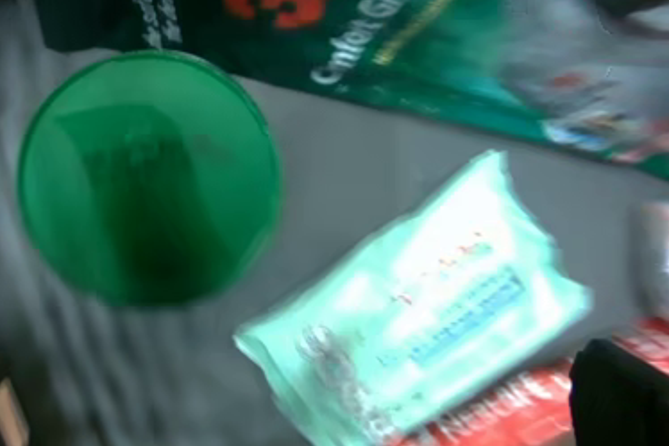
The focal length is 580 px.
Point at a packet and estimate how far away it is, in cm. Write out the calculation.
Location: (449, 296)
Edges: (286, 413), (539, 231)
Apparent size = √((539 − 286)² + (413 − 231)²) = 312 px
Physical size ≈ 12.4 cm
Distance = focal length × physical size ÷ apparent size = 580 × 12.4 ÷ 312 = 23.1 cm
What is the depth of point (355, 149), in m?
0.234
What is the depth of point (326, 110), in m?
0.230
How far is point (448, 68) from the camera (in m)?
0.193
